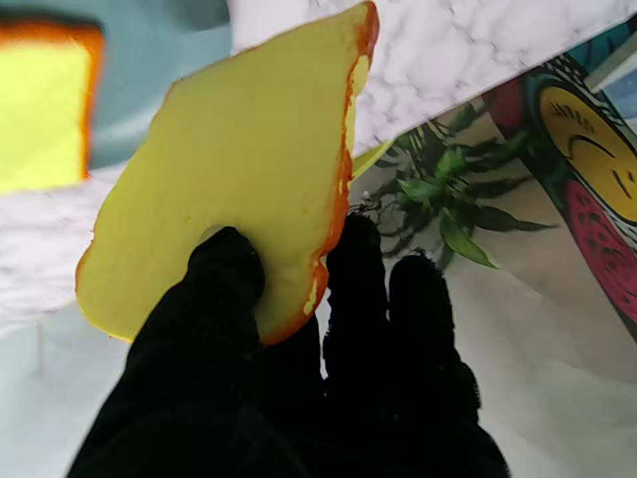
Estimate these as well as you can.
For this image, is the point at column 97, row 26 less than 40cm away from the camera? Write 1 for yes and 0 for no.
Answer: 1
Which of the point at column 122, row 140 and the point at column 59, row 30 is at the greater distance from the camera?
Answer: Farther: the point at column 122, row 140
How much distance separates the camera from the point at column 532, row 208?
Answer: The camera is 66.4cm from the point at column 532, row 208.
How much is the distance from the point at column 532, row 208 to the point at column 406, row 241?
Answer: About 21.8cm apart.
